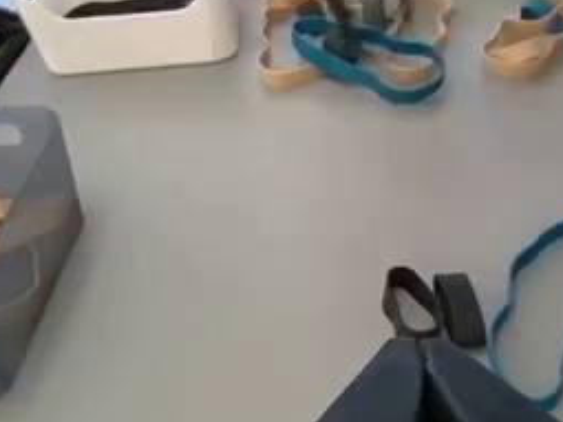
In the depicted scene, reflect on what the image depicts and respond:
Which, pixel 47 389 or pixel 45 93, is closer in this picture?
pixel 47 389

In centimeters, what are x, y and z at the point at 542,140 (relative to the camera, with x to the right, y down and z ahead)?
(20.3, -5.5, 54.2)

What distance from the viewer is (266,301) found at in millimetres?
454

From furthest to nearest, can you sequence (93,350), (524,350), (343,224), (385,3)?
(385,3) → (343,224) → (93,350) → (524,350)

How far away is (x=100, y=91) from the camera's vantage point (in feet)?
2.15

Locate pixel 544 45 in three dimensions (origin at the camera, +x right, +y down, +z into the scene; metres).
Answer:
(0.230, -0.145, 0.613)

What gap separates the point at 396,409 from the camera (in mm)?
78

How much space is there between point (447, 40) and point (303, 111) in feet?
0.55

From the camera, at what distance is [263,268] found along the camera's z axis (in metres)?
0.47

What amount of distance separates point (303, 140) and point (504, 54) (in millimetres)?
196

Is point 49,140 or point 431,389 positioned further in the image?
point 49,140

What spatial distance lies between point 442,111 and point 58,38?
342 millimetres

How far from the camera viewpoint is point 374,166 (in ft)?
1.77

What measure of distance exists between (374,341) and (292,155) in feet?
0.62

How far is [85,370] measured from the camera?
43.1 cm

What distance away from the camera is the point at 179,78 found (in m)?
0.66

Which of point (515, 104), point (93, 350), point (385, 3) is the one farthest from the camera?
point (385, 3)

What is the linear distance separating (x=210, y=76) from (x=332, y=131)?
141mm

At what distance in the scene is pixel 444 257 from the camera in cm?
46.4

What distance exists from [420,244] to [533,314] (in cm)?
9.1

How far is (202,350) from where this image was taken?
0.43m

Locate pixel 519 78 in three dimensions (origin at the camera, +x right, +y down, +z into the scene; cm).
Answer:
(20.7, -11.5, 60.9)
